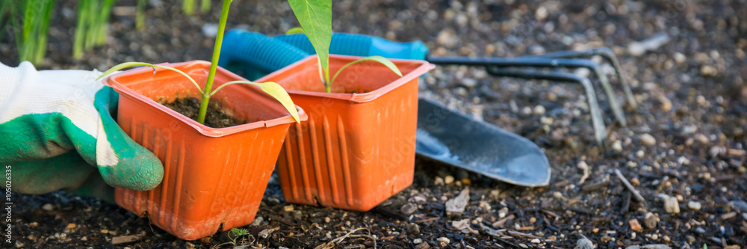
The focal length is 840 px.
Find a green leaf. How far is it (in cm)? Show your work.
Pixel: (149, 65)
Endpoints: (98, 75), (196, 82)
Span in the image = √((196 − 98)² + (82 − 75)²) = 98 px
Real span ≈ 4.6 cm
Distance from the camera = focal length × real span ÷ span in the image = 840 × 4.6 ÷ 98 = 39.4 cm
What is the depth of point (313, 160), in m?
0.47
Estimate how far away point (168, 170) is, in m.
0.42
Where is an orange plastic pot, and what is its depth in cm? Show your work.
Pixel: (200, 149)
Endpoints: (148, 69), (246, 223)
Span in the image = √((246 − 148)² + (223 − 69)²) = 183 px
Real span ≈ 9.2 cm
Distance from the camera = focal length × real span ÷ span in the image = 840 × 9.2 ÷ 183 = 42.2 cm
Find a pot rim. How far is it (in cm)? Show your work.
Pixel: (186, 120)
Endpoints: (102, 79), (305, 120)
Span in the image = √((305 − 102)² + (120 − 79)²) = 207 px
Real span ≈ 10.0 cm
Distance from the camera = focal length × real span ÷ span in the image = 840 × 10.0 ÷ 207 = 40.6 cm
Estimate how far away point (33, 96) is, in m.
0.41
